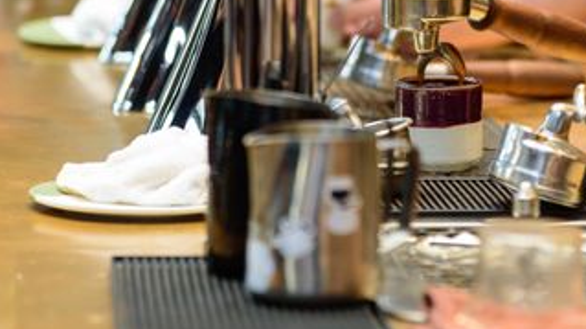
The distance between the lens and the green plate @ (105, 208) is 211 centimetres.
The white cloth napkin @ (146, 171) lies at roughly 212 centimetres from the camera.
The camera is separated from the stainless steel cup @ (313, 212) by 180 centimetres.
Straight-line distance, the stainless steel cup @ (313, 212) to the white cloth napkin @ (146, 171): 34 centimetres.
The distance between the lens and the surface at (169, 186) is 211 centimetres.
The surface at (188, 181) lies at roughly 211 centimetres from the camera.
Along the camera's viewing axis, the surface at (32, 272) is 195 centimetres out.
